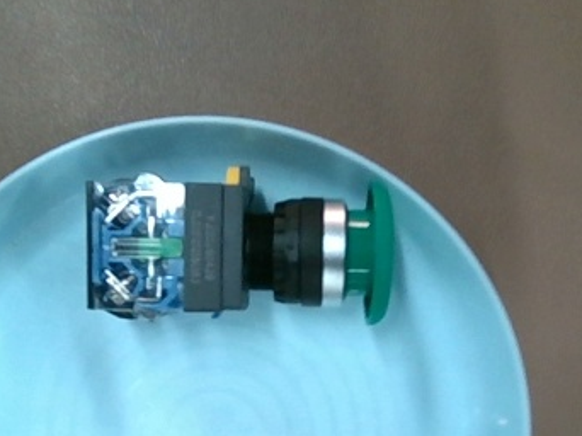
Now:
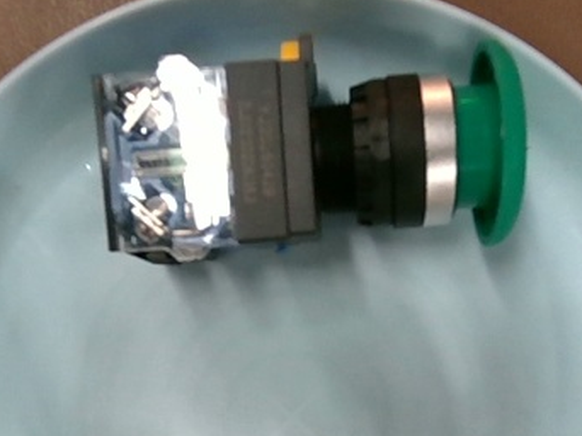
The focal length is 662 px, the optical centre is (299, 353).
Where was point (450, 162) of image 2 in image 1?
[339, 267]
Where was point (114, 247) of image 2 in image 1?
[91, 306]
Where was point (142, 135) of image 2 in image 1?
[119, 226]
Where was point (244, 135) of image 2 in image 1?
[194, 235]
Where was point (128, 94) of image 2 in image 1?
[111, 195]
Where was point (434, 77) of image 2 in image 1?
[335, 203]
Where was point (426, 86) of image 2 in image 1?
[328, 209]
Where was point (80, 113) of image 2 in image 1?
[72, 195]
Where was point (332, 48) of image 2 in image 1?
[269, 167]
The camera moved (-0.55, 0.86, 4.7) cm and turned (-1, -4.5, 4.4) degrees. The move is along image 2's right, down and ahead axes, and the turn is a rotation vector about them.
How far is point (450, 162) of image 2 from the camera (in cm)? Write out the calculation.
In image 1: (339, 267)
Lens distortion: small
Corrected for the turn = (339, 267) rotated by (1, 4.5, -4.4) degrees = (384, 250)
Parallax in y = 250 − 162 = 88 px
Pixels from centre = 250 − 353 = -103 px
Depth = (focal length × move down − pixels from centre × move ahead) ÷ parallax = (662 × 0.86 − (-103) × 4.7) ÷ 88 = (569.32 − (-484.1)) ÷ 88 = 1053.42 ÷ 88 = 12.0 cm
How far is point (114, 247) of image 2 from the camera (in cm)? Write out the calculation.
In image 1: (91, 306)
Lens distortion: small
Corrected for the turn = (91, 306) rotated by (1, 4.5, -4.4) degrees = (143, 309)
Parallax in y = 309 − 247 = 62 px
Pixels from centre = 309 − 353 = -44 px
Depth = (focal length × move down − pixels from centre × move ahead) ÷ parallax = (662 × 0.86 − (-44) × 4.7) ÷ 62 = (569.32 − (-206.8)) ÷ 62 = 776.12 ÷ 62 = 12.5 cm
